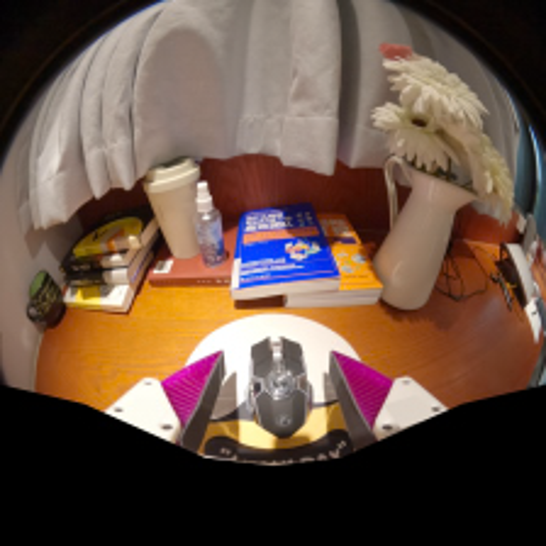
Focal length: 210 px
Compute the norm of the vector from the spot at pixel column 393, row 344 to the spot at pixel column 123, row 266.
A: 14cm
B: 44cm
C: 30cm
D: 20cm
B
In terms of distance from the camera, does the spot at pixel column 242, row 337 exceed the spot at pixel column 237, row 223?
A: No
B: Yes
A
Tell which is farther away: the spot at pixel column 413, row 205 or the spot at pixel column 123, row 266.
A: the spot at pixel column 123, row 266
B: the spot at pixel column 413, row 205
A
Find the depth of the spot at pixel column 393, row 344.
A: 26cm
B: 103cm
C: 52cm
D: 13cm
A
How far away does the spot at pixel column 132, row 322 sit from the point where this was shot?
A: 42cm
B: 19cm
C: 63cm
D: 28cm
D
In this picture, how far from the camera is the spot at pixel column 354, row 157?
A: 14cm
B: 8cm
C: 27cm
C
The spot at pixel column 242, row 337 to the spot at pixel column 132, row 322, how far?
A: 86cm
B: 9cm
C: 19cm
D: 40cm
C
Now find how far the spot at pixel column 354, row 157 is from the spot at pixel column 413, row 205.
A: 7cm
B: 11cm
B
